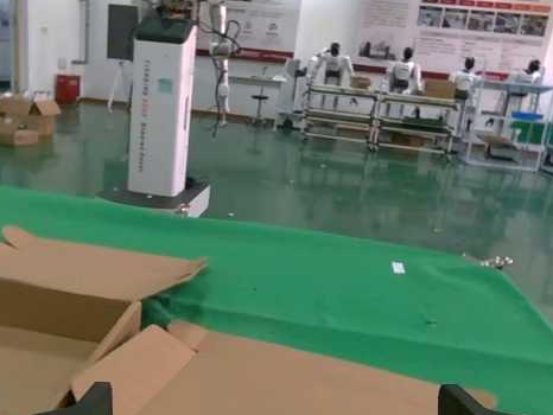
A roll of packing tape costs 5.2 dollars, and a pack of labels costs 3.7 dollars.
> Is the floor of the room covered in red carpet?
No, the floor is a shiny green surface.
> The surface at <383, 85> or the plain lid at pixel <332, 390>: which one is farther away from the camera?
The surface at <383, 85>.
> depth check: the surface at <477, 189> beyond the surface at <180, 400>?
Yes.
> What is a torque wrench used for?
It is used to tighten a bolt or nut to a specific torque.
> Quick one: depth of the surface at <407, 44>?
About 6.44 m.
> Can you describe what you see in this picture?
An open cardboard box sits on a green-covered surface in a large room with a shiny green floor, a tall white machine, and several humanoid robots near racks and wall posters at the back.
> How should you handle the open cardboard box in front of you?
Grip it gently by a side wall rather than a loose flap, so the cardboard doesn't bend or tear.
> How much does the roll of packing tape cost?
5.2 dollars
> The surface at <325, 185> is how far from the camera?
About 4.34 m.
